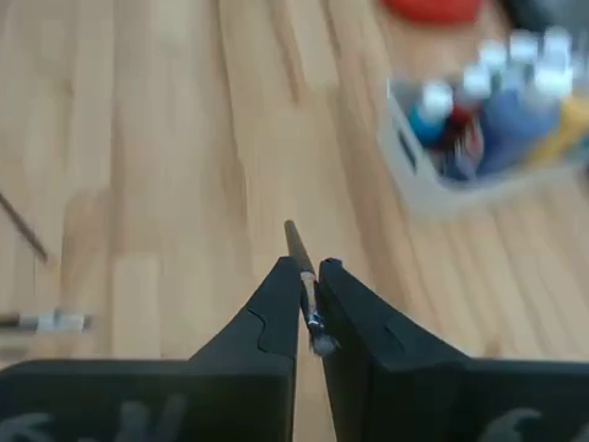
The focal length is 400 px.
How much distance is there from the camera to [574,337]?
381 mm

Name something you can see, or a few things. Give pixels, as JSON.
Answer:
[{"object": "paintbrush", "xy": [302, 265]}]

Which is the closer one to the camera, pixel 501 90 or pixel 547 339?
pixel 501 90

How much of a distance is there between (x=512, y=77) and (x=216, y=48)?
33.5 centimetres

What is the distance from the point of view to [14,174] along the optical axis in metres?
0.408

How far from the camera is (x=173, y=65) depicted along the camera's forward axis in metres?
0.483

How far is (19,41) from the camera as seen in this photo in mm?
483

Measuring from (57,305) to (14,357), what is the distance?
2.16 inches

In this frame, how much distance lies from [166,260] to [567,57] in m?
0.421

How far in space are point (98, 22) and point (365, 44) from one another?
348 millimetres

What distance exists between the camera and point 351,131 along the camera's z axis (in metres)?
0.460

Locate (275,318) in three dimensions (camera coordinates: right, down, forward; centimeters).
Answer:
(-0.4, 1.7, 7.1)

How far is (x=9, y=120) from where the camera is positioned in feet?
1.426

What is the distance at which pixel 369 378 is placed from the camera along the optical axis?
6.4cm

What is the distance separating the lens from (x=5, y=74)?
1.515ft

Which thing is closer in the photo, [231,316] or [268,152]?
[231,316]

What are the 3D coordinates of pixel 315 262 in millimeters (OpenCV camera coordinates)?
(20, 40, 393)

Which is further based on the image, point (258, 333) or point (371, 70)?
point (371, 70)
